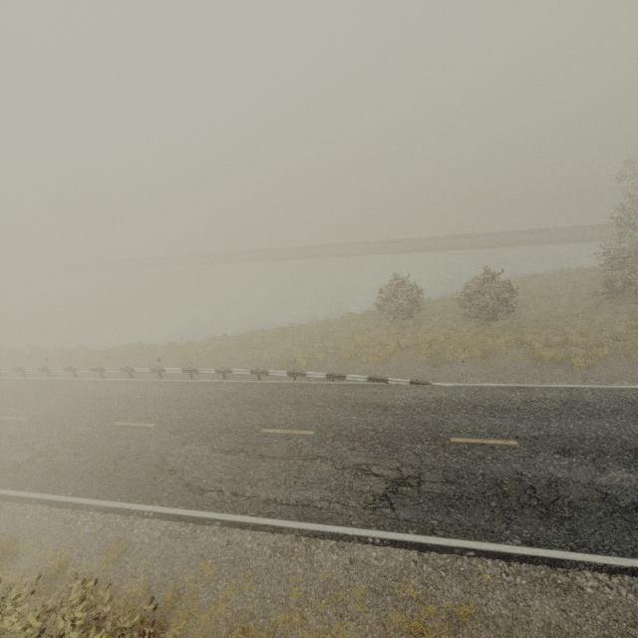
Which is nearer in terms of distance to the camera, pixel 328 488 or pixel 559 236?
pixel 328 488

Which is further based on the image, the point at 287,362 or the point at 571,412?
the point at 287,362

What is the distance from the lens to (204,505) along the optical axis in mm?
10578

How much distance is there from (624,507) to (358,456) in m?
7.63

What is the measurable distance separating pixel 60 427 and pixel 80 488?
4912 millimetres

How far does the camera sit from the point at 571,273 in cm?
2603

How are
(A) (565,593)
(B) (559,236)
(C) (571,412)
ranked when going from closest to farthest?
(A) (565,593) → (C) (571,412) → (B) (559,236)

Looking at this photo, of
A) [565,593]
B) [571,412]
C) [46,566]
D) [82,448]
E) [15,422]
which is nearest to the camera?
[565,593]

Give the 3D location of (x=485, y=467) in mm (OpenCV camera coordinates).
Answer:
(5545, 4916, 10594)

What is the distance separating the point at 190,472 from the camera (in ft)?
38.9

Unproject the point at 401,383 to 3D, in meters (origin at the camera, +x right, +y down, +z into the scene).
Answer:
(3.94, 3.08, 15.28)

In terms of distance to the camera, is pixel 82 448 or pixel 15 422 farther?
pixel 15 422

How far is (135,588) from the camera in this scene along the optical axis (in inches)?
339

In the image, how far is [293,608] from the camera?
7898 mm

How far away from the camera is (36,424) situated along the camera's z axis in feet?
51.0

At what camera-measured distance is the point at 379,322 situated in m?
22.0

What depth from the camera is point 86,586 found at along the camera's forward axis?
7.10 meters

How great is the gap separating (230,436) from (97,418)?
290 inches
